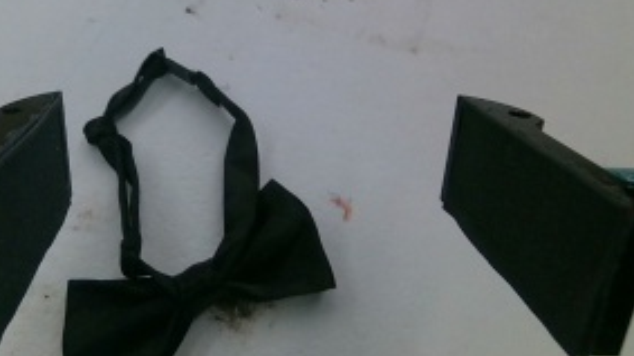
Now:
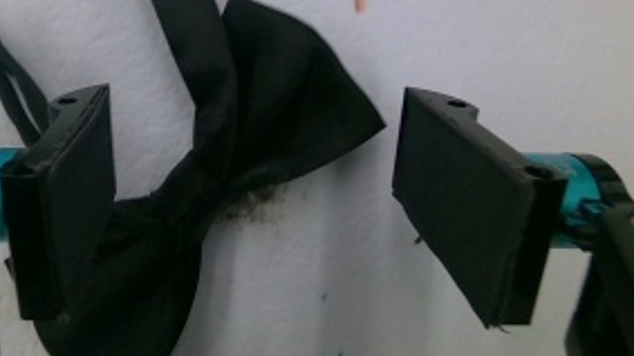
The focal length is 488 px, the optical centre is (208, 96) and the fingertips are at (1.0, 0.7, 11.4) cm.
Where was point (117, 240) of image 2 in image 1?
[141, 293]
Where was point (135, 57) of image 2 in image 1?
[201, 197]
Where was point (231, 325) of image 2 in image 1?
out of view
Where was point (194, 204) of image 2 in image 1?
[200, 283]
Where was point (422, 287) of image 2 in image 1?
out of view
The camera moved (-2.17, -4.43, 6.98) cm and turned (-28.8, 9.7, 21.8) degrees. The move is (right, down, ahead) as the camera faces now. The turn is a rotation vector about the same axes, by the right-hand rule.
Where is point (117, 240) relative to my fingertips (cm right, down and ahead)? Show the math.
Match in image 1: (141, 293)
Lens distortion: small
With the camera's turn undone = (141, 293) rotated by (28.8, -9.7, -21.8) degrees = (93, 70)
Disparity in y = 70 − 240 = -170 px
Pixels from centre = 70 − 96 = -26 px
Depth = (focal length × move down − pixels from centre × move ahead) / disparity = (488 × (-4.43) − (-26) × 6.98) / (-170) = (-2161.84 − (-181.48)) / (-170) = -1980.36 / (-170) = 11.6 cm
Right of the camera = (x − centre x) × depth / focal length = (117 − 208) × 11.6 / 488 = -2.2 cm
Down from the camera = (y − centre y) × depth / focal length = (240 − 96) × 11.6 / 488 = 3.4 cm
Offset = (right, down, depth) − fingertips = (-2.2, 3.4, 11.6) − (1.0, 0.7, 11.4) = (-3.2, 2.7, 0.2) cm
Between the fingers? no
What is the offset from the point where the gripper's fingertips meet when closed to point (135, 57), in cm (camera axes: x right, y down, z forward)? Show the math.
Match in image 1: (201, 197)
Lens distortion: small
With the camera's turn undone = (201, 197) rotated by (28.8, -9.7, -21.8) degrees = (108, -37)
Disparity in y = -37 − 57 = -94 px
Pixels from centre = -37 − 96 = -133 px
Depth = (focal length × move down − pixels from centre × move ahead) / disparity = (488 × (-4.43) − (-133) × 6.98) / (-94) = (-2161.84 − (-928.34)) / (-94) = -1233.5 / (-94) = 13.1 cm
Right of the camera = (x − centre x) × depth / focal length = (135 − 208) × 13.1 / 488 = -2.0 cm
Down from the camera = (y − centre y) × depth / focal length = (57 − 96) × 13.1 / 488 = -1.0 cm
Offset = (right, down, depth) − fingertips = (-2.0, -1.0, 13.1) − (1.0, 0.7, 11.4) = (-3.0, -1.7, 1.7) cm
Between the fingers? no
